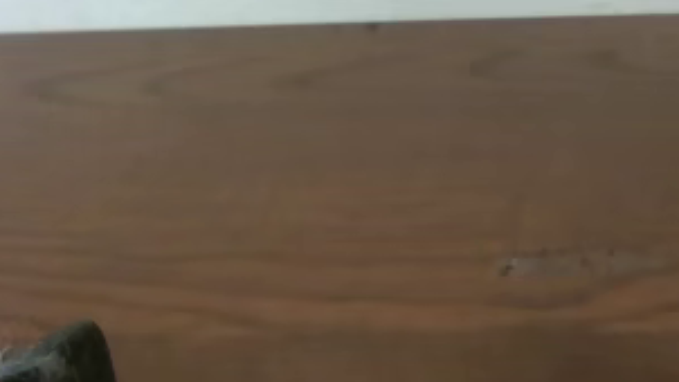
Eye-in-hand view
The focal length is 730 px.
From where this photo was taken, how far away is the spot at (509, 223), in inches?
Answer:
Maybe 15.1 inches.
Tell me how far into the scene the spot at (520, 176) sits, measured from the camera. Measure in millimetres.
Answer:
416 millimetres from the camera.
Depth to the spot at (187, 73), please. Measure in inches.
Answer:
The depth is 22.8 inches.
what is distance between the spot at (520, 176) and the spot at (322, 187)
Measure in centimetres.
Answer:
Best guess: 11.5 centimetres.
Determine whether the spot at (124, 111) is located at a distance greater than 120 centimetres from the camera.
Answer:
No.
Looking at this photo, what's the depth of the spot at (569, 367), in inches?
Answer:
Roughly 11.9 inches from the viewpoint.
